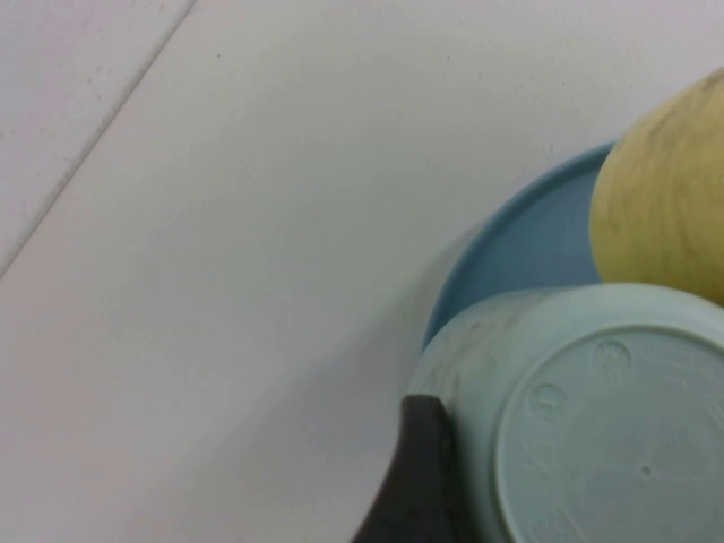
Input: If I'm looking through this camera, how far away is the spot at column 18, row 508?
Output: Around 0.319 meters
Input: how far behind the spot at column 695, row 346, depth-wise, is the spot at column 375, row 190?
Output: Around 0.201 meters
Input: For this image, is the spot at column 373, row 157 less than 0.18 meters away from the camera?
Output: Nope
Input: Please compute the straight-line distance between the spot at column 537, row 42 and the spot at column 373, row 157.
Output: Around 0.083 meters
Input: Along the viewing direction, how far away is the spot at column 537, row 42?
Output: Around 0.288 meters
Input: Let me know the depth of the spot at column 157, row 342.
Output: Around 0.311 meters
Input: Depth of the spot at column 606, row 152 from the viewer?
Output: Around 0.271 meters
